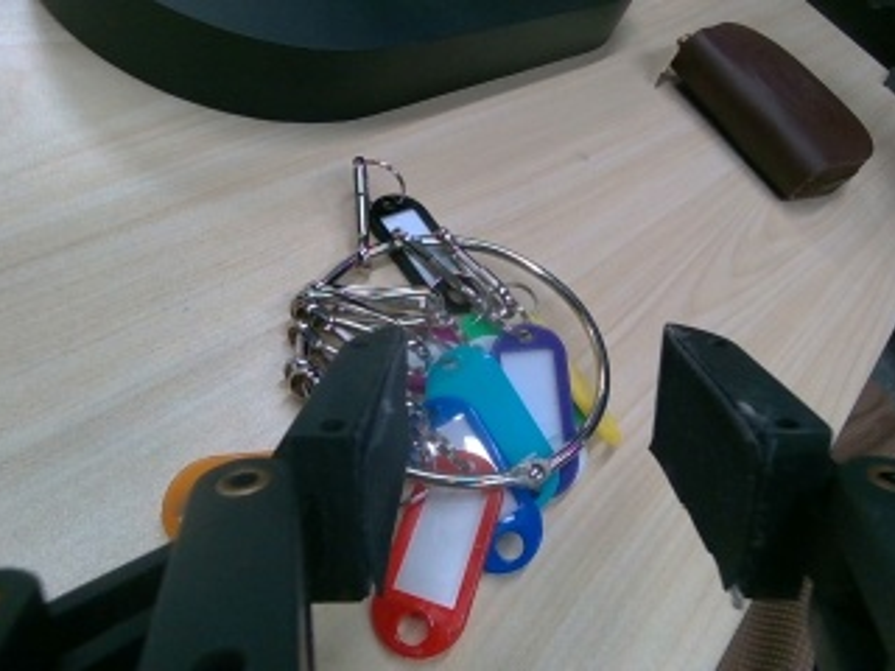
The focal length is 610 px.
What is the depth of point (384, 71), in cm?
20.7
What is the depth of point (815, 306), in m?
0.27
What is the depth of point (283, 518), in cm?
6.3
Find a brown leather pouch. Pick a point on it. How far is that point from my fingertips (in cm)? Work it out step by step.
Where the fingertips would meet: at (527, 376), depth ≈ 11.4 cm
Brown leather pouch: at (781, 118), depth ≈ 29.7 cm
Forward = object depth - fingertip depth = 29.7 - 11.4 = 18.3 cm
Right of the fingertips ≈ 14.1 cm
Down from the fingertips ≈ -11.5 cm
Distance = √(forward² + right² + down²) = √(18.3² + 14.1² + (-11.5)²) = 25.8 cm
